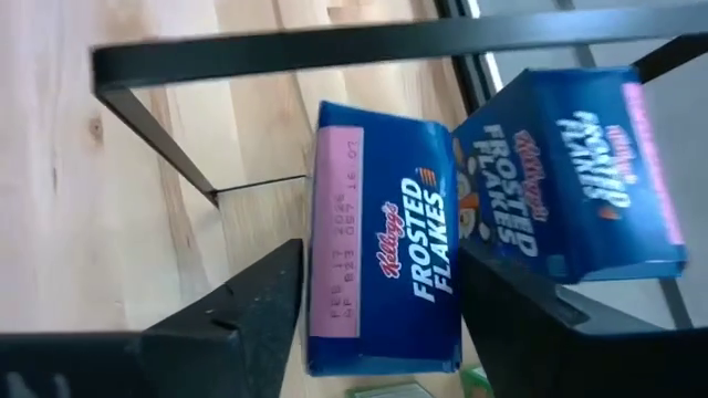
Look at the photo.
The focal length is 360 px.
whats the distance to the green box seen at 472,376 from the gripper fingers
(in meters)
My estimate: 0.137m.
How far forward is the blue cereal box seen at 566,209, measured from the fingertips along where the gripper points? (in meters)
Close to 0.008m.
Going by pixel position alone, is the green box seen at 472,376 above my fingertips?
No.
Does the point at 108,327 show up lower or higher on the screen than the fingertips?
The point at 108,327 is lower in the photo.
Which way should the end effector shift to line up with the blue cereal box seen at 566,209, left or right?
For the blue cereal box seen at 566,209, it's right.
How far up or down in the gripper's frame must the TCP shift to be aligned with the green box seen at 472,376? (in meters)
The TCP, moving up or down in the gripper's frame to center on the green box seen at 472,376, needs to go 0.109m down.
